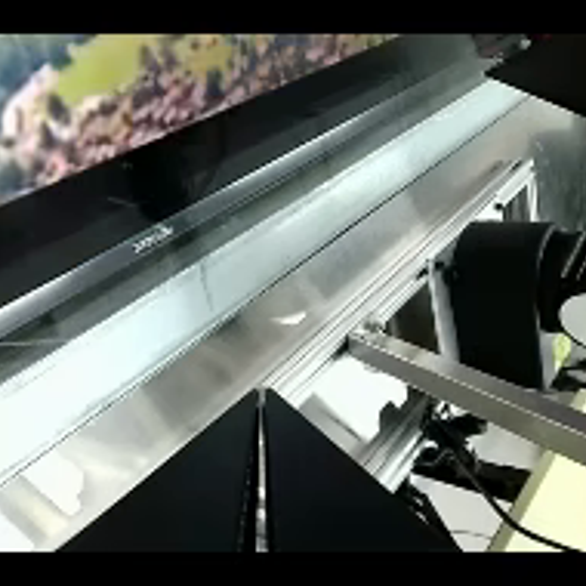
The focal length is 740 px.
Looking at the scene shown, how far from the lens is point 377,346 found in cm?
49.2

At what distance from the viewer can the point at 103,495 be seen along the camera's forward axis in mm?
366

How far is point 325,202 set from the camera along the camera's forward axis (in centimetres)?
50.6

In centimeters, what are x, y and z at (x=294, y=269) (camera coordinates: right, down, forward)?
(0.1, -1.5, 48.3)

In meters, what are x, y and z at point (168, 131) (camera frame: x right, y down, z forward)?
(-0.068, -0.089, 0.404)

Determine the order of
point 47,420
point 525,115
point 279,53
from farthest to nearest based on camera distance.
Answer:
point 525,115
point 279,53
point 47,420

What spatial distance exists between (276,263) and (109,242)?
0.405ft

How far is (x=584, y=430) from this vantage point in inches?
14.60

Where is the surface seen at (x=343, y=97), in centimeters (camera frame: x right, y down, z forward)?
(3.6, -14.1, 53.8)

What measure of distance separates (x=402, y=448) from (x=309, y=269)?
191 mm

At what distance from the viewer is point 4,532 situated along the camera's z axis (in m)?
0.322

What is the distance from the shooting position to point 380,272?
1.853ft

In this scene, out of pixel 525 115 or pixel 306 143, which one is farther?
pixel 525 115

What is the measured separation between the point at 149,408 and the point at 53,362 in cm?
6.4

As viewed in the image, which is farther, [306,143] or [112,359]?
[306,143]

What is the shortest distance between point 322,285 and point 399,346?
2.64 inches

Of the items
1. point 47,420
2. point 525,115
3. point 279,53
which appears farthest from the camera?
point 525,115

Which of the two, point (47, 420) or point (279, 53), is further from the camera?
point (279, 53)

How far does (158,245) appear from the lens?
0.400m

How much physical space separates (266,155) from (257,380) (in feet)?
0.468

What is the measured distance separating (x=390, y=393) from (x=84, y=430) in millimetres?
289

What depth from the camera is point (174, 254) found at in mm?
406

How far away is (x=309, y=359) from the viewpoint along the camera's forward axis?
487mm
